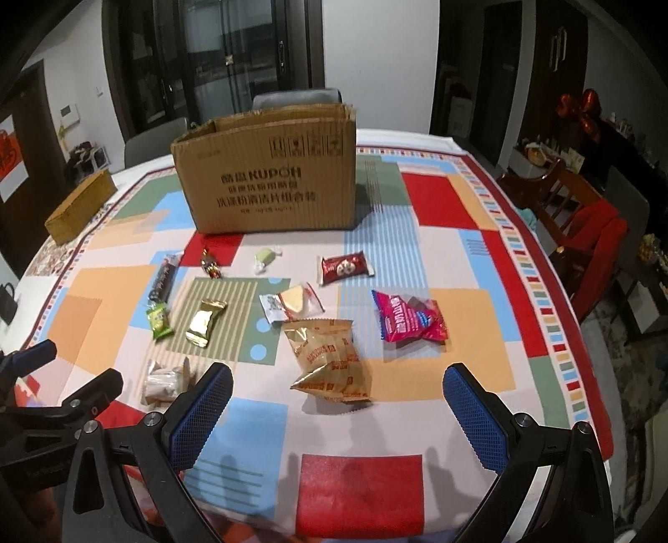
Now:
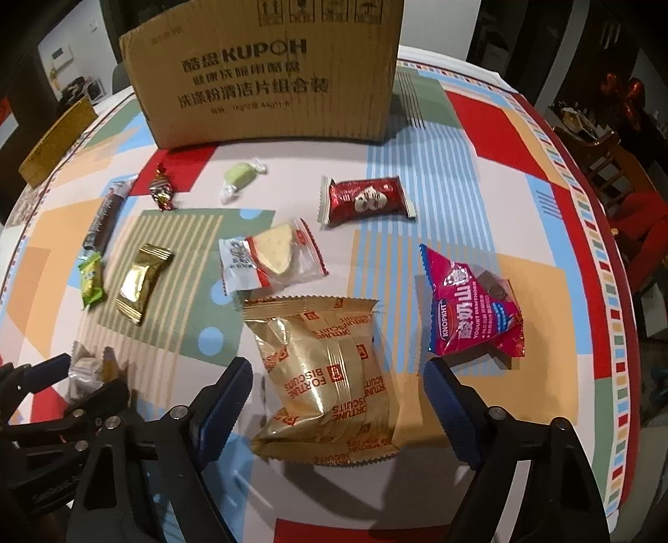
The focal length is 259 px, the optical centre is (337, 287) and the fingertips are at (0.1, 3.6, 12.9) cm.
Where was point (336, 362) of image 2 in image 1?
[332, 344]
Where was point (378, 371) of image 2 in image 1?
[355, 352]
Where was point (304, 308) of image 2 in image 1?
[314, 324]
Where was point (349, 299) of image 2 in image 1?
[337, 320]
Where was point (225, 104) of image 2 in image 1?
[250, 207]
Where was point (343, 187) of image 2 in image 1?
[329, 262]
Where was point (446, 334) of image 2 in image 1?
[391, 331]
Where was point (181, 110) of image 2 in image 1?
[219, 208]
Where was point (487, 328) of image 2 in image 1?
[415, 324]
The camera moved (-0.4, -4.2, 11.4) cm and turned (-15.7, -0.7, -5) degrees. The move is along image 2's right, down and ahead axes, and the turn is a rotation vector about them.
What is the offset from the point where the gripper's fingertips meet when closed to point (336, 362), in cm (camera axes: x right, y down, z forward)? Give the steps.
Same point in image 1: (332, 344)
Lens distortion: small
Corrected for the turn = (332, 344) rotated by (15.7, 0.7, 5) degrees = (333, 272)
Disparity in y = 272 - 362 = -90 px
Pixels from centre = 272 - 287 = -15 px
Depth = (focal length * move down - pixels from centre * move ahead) / disparity = (259 * (-4.2) - (-15) * 11.4) / (-90) = (-1087.8 - (-171)) / (-90) = -916.8 / (-90) = 10.2 cm
Right of the camera = (x - centre x) * depth / focal length = (336 - 337) * 10.2 / 259 = 0.0 cm
Down from the camera = (y - centre y) * depth / focal length = (362 - 287) * 10.2 / 259 = 3.0 cm
Offset = (right, down, depth) - fingertips = (0.0, 3.0, 10.2) - (0.1, 3.6, 12.9) = (-0.1, -0.6, -2.7) cm
Between the fingers? maybe
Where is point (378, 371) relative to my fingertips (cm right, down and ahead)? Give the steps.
Same point in image 1: (355, 352)
Lens distortion: small
Corrected for the turn = (355, 352) rotated by (15.7, 0.7, 5) degrees = (355, 281)
Disparity in y = 281 - 371 = -90 px
Pixels from centre = 281 - 287 = -6 px
Depth = (focal length * move down - pixels from centre * move ahead) / disparity = (259 * (-4.2) - (-6) * 11.4) / (-90) = (-1087.8 - (-68.4)) / (-90) = -1019.4 / (-90) = 11.3 cm
Right of the camera ≈ 1.9 cm
Down from the camera ≈ 3.9 cm
Offset = (right, down, depth) - fingertips = (1.9, 3.9, 11.3) - (0.1, 3.6, 12.9) = (1.8, 0.3, -1.6) cm
Between the fingers? yes
